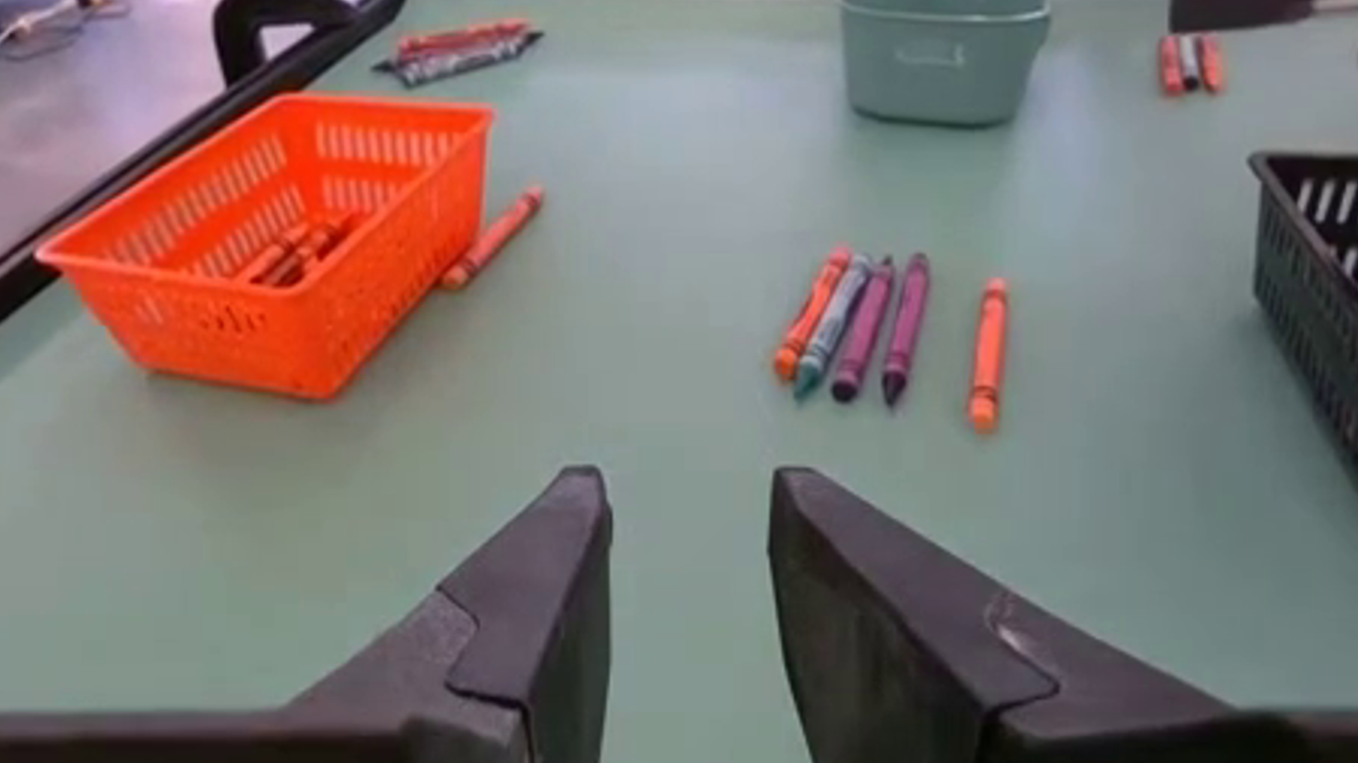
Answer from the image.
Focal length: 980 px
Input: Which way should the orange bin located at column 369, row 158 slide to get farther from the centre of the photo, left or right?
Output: left
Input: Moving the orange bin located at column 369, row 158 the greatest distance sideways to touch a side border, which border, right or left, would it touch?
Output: right
